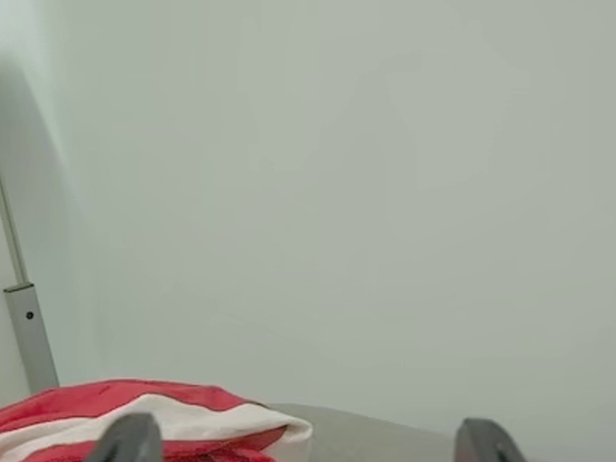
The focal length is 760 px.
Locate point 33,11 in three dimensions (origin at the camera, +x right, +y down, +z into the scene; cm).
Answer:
(-37.9, -29.9, 108.8)

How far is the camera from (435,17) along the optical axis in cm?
64.4

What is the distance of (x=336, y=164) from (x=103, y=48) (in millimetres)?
408

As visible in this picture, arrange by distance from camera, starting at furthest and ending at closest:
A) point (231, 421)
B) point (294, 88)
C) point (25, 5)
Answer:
point (25, 5)
point (294, 88)
point (231, 421)

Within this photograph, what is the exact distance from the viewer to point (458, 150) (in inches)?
25.74

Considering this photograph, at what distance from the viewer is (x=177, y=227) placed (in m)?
0.960

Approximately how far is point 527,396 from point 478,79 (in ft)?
0.891

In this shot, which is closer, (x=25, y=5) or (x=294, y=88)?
(x=294, y=88)

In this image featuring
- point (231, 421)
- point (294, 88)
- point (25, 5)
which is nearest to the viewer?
point (231, 421)

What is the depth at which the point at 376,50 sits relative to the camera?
0.693 m

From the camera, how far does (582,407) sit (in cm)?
61.4

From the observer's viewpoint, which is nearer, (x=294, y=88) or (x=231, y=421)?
(x=231, y=421)

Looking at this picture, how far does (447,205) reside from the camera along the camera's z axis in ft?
2.202

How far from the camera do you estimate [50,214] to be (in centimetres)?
119.1

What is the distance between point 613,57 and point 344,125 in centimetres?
26.2

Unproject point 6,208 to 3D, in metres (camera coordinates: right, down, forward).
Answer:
(-0.411, -0.028, 1.047)

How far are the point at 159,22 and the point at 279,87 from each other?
201 mm

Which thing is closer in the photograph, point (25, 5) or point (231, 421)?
point (231, 421)

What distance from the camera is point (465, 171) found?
2.134 ft

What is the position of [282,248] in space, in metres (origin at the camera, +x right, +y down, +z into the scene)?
(-0.029, 0.021, 0.832)

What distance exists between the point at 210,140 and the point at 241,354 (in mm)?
259

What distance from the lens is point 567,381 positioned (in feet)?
2.034

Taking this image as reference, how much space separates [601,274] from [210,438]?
349 mm
